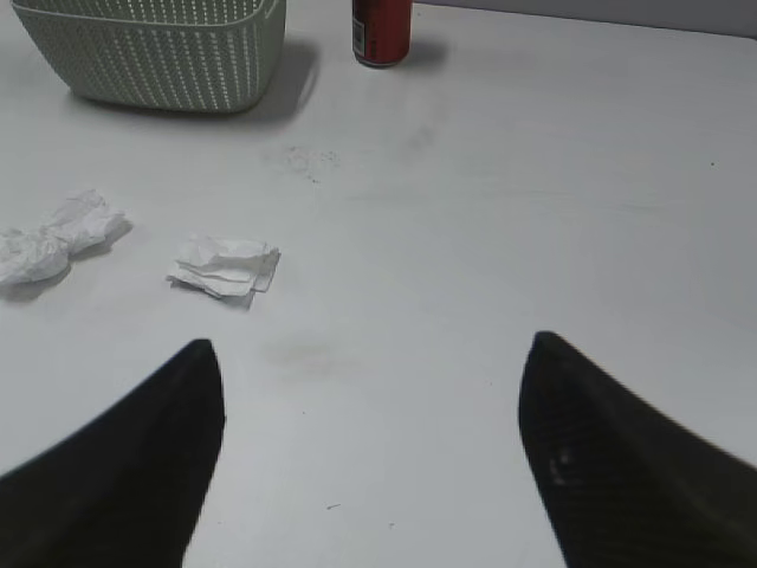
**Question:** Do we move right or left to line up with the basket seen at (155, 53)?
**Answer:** left

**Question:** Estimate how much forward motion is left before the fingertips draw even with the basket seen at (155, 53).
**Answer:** ~294 millimetres

